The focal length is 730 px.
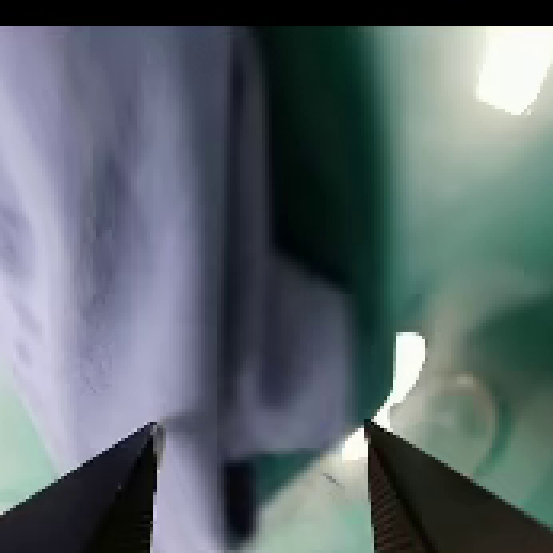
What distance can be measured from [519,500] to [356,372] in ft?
0.154

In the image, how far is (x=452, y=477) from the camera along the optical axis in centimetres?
13.5

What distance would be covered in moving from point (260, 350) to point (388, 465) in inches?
1.80

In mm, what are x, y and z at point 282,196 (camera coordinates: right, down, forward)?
(1, -18, 168)

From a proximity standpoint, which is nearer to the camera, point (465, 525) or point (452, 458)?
point (465, 525)

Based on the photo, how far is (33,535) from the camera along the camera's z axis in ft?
0.344

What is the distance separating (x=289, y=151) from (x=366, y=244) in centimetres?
2.6

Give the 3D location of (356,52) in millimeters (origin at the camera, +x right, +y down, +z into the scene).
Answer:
(15, -42, 143)

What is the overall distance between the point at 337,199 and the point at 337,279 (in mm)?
20

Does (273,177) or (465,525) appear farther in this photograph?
(273,177)

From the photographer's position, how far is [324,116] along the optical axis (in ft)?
0.503

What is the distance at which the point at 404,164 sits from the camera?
0.483 feet

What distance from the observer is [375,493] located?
0.517 feet

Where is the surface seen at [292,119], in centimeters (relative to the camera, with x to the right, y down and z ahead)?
(0.3, -3.3, 15.8)

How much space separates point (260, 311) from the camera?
0.572 ft

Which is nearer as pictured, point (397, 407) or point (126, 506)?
point (126, 506)

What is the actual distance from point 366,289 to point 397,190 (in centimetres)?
2.7

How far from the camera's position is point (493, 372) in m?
0.158

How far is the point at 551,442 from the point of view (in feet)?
0.515

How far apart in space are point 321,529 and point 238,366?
0.081 meters

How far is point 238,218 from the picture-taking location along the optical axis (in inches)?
6.50
